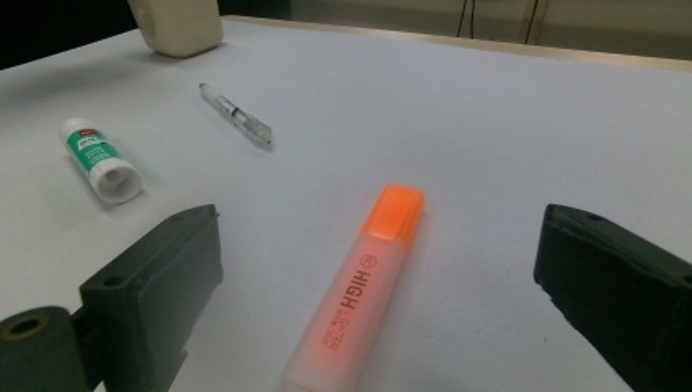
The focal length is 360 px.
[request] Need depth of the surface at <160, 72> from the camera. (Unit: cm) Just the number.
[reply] 39.7
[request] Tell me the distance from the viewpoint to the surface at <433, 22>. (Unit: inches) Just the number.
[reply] 55.9
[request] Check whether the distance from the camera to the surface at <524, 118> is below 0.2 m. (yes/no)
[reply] No.
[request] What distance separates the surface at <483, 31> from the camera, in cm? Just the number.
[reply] 136.3
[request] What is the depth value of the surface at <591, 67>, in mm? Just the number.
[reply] 330
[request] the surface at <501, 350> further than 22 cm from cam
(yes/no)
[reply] No.
